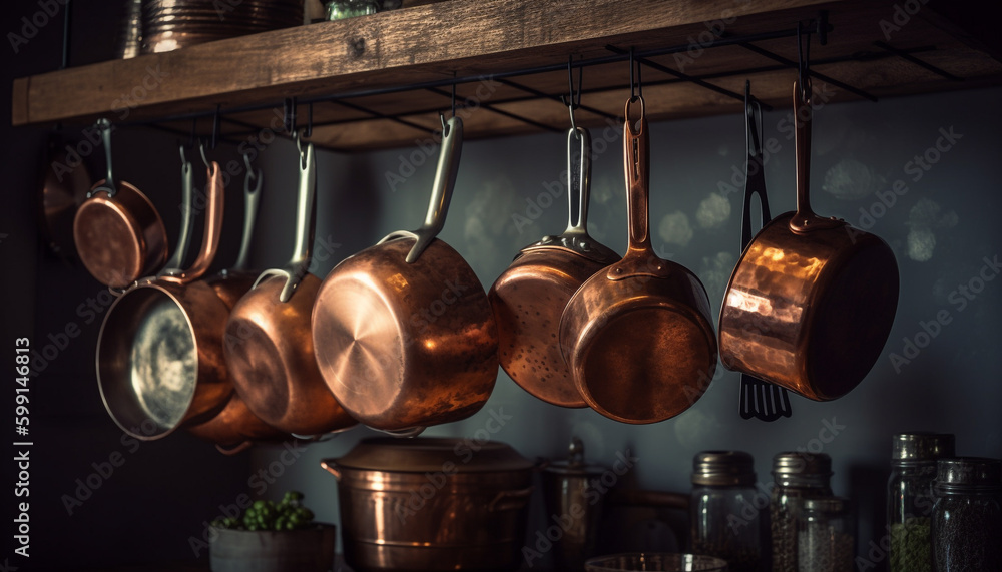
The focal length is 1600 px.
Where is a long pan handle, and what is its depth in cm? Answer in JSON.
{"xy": [302, 224], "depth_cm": 179.3}
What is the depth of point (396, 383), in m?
1.642
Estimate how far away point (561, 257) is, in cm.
166.4
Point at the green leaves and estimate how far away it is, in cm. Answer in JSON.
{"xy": [272, 515], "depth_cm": 192.1}
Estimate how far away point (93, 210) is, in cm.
196.3
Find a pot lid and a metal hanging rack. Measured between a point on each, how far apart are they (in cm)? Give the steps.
Pot lid: pixel (432, 455), depth ≈ 185.9 cm
Metal hanging rack: pixel (531, 91), depth ≈ 171.3 cm
Gap in the image plane ≈ 42.0 cm
Depth gap = 185.9 - 171.3 = 14.6 cm
Straight-line distance = sqrt(gap in the image plane^2 + depth gap^2) = sqrt(42.0^2 + 14.6^2) = 44.5 cm
